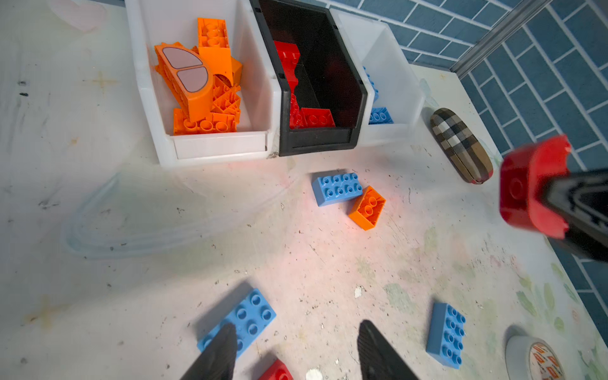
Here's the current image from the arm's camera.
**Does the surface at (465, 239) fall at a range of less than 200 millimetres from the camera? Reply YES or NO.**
NO.

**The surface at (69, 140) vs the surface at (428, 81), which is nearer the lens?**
The surface at (69, 140) is closest.

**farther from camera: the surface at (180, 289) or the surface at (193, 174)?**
The surface at (193, 174), by depth.

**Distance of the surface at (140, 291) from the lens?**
It's about 185 millimetres away.

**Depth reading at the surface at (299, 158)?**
The camera is 296 millimetres from the surface at (299, 158).

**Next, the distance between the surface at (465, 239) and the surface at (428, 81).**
Straight line: 366 millimetres.

